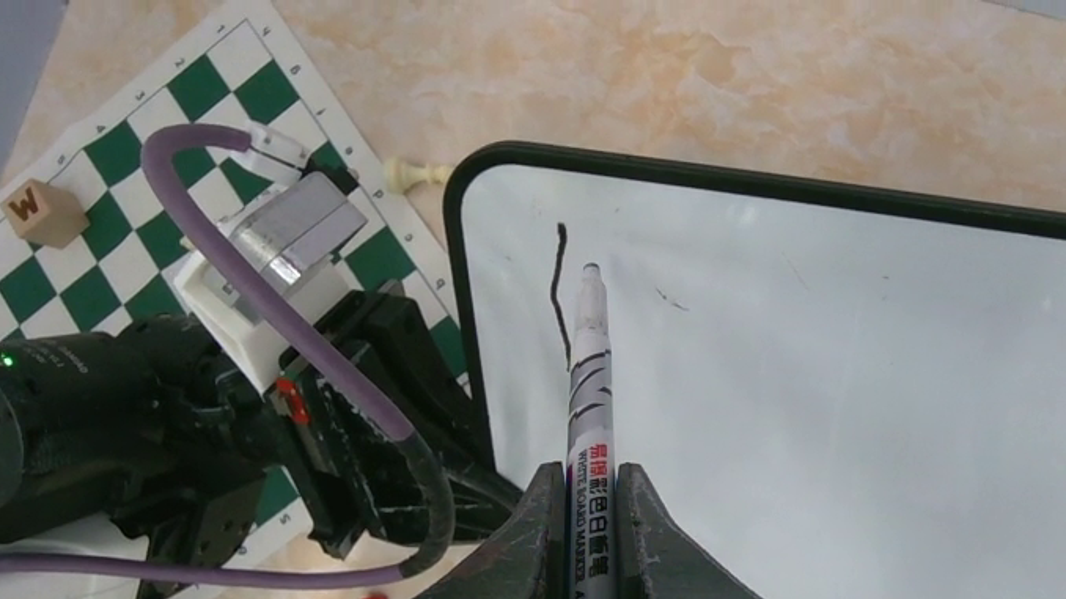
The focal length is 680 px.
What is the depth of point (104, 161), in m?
0.47
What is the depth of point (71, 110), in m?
0.48
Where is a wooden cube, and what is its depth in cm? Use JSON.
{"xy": [44, 213], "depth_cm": 44.5}
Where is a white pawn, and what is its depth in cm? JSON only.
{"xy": [406, 173], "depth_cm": 43.7}
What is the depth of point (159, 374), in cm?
27.0
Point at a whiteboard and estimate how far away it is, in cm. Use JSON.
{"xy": [952, 412], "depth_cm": 20.7}
